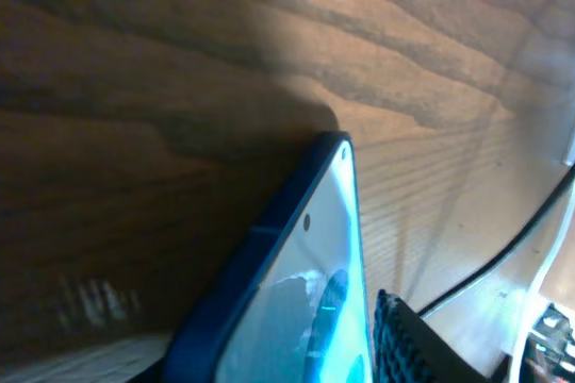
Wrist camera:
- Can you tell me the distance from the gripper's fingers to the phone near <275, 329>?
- 24 mm.
